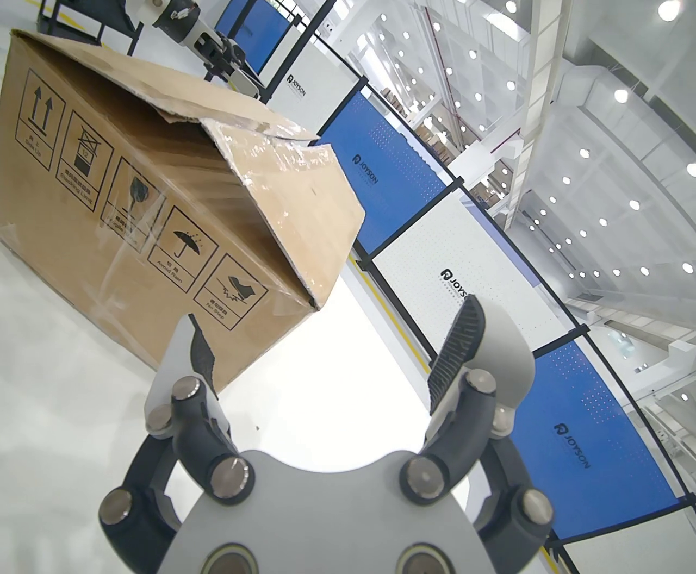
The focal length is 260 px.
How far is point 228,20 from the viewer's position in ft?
9.302

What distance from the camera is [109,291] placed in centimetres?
19.5

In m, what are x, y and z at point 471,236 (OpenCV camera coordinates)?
(1.160, -0.460, 2.255)

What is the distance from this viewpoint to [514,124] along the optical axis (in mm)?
4426

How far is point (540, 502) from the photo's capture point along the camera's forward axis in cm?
6.3

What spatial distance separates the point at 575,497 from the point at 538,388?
2.883 ft

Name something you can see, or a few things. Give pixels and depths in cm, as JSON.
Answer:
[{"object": "box", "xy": [136, 191], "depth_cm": 15.3}]

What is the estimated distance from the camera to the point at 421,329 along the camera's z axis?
8.256ft

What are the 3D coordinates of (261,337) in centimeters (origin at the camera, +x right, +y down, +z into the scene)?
(-5.4, 3.4, 18.8)

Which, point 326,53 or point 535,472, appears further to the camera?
point 326,53

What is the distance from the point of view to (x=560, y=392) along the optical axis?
6.477ft

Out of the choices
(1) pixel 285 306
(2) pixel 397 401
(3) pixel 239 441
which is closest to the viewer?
(1) pixel 285 306

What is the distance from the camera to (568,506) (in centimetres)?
193.8

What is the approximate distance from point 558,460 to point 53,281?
117.22 inches

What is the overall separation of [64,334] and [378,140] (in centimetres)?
290.3

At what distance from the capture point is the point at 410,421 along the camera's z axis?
1.513ft

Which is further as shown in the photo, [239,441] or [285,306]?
[239,441]

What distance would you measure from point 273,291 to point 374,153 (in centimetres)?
284.1
